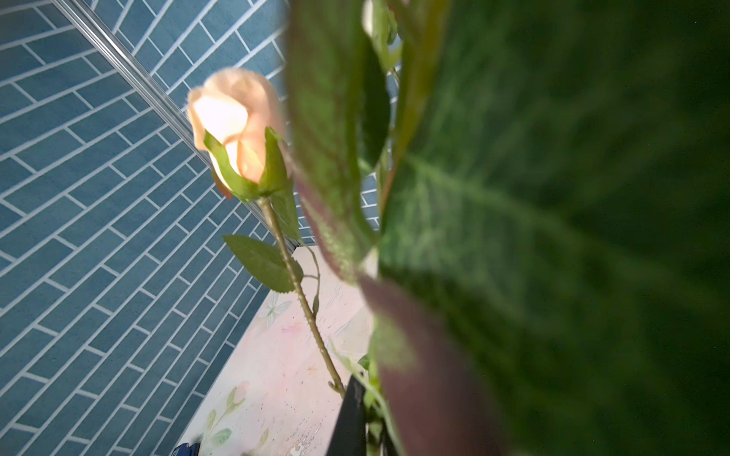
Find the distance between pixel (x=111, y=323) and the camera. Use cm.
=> 53.5
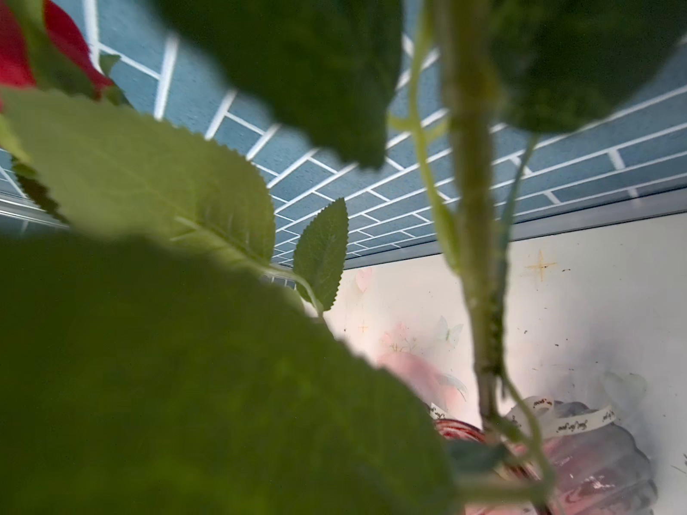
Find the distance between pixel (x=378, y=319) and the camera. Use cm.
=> 52.7
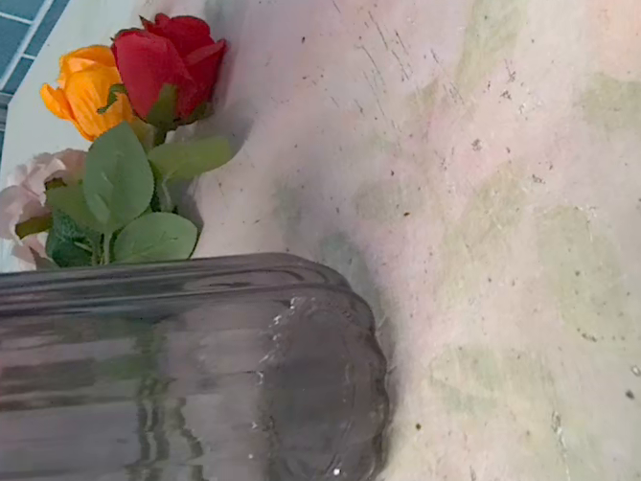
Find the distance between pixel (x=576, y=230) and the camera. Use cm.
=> 18.0
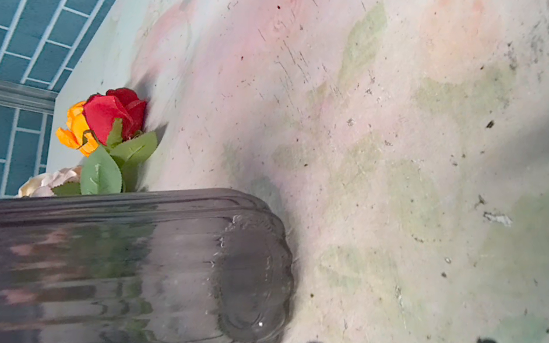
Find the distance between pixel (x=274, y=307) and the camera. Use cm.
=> 23.6
